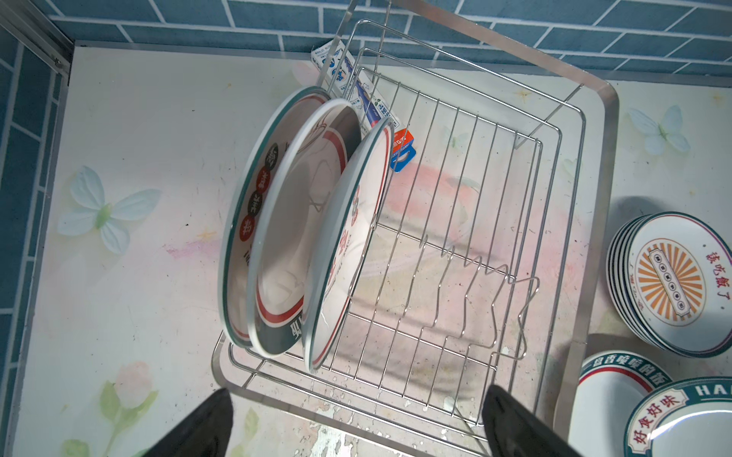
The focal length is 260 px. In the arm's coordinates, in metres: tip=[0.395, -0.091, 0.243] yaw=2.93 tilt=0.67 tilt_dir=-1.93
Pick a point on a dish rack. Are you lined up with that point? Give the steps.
Dish rack: pixel (446, 294)
Going straight down, the gripper lands at: (332, 338)
Error right in the image ~ 0.153 m
Error up in the image ~ 0.044 m
Image right, in the arm's axes = (cos(yaw), sin(yaw)) = (cos(2.93), sin(2.93)) = (-0.978, 0.210)
Image up, in the arm's axes = (-sin(yaw), cos(yaw)) = (-0.210, -0.978)
Move = error right * image right + error up * image up = 0.153 * (-0.978, 0.210) + 0.044 * (-0.210, -0.978) = (-0.159, -0.011) m
Goal = tip + move = (0.395, -0.091) + (-0.159, -0.011) = (0.236, -0.102) m
Distance to move = sqrt((-0.159)**2 + (-0.011)**2) = 0.159 m
Lined up (within 0.02 m)? 0.159 >= 0.02, so no
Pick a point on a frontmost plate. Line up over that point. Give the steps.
Frontmost plate: pixel (263, 162)
Going straight down, the gripper lands at: (332, 338)
Error right in the image ~ -0.045 m
Error up in the image ~ 0.101 m
Image right, in the arm's axes = (cos(yaw), sin(yaw)) = (cos(2.93), sin(2.93)) = (-0.978, 0.210)
Image up, in the arm's axes = (-sin(yaw), cos(yaw)) = (-0.210, -0.978)
Move = error right * image right + error up * image up = -0.045 * (-0.978, 0.210) + 0.101 * (-0.210, -0.978) = (0.023, -0.108) m
Goal = tip + move = (0.395, -0.091) + (0.023, -0.108) = (0.418, -0.199) m
Distance to move = sqrt(0.023**2 + (-0.108)**2) = 0.110 m
Lined up before moving (within 0.02 m)? 0.110 >= 0.02, so no
